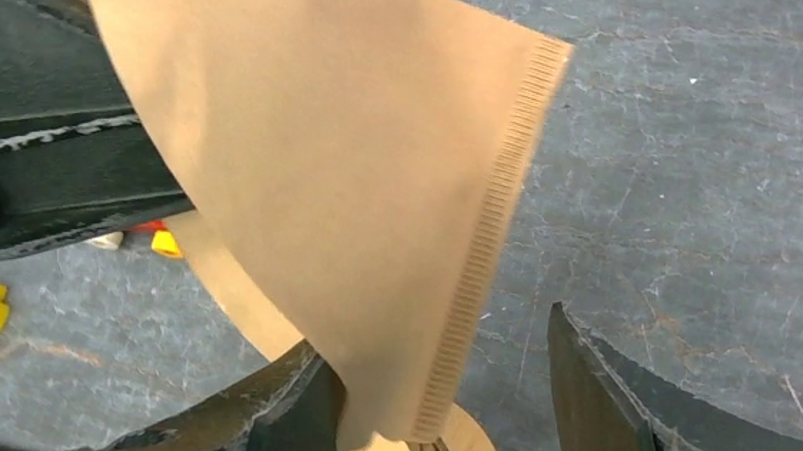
Question: How far does the hand need to go straight ahead to be even with the brown paper coffee filter at (339, 96), in cm?
Answer: 2.3

Question: I need to center on the brown paper coffee filter at (339, 96). Shift left or right?
Answer: left

